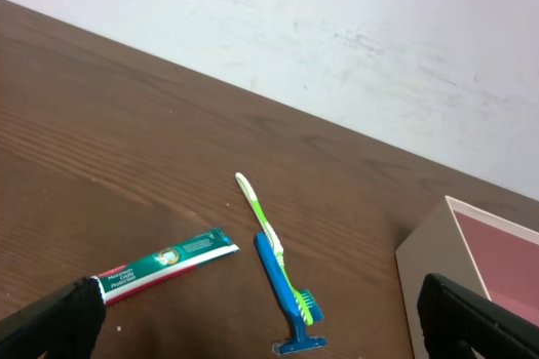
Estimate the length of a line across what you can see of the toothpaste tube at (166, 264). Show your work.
True size ≈ 2.1 cm
Endpoints: (161, 251), (171, 277)
Apparent size = sqrt((171 - 161)^2 + (277 - 251)^2) = 28 px
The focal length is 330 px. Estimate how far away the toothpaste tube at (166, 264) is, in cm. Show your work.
Distance = focal length * true size / apparent size = 330 * 2.1 / 28 = 24.8 cm
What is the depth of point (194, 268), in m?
0.28
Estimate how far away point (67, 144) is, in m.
0.35
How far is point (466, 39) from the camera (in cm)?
50.3
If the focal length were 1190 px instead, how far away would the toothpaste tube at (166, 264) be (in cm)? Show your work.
Distance = focal length * true size / apparent size = 1190 * 2.1 / 28 = 89.2 cm
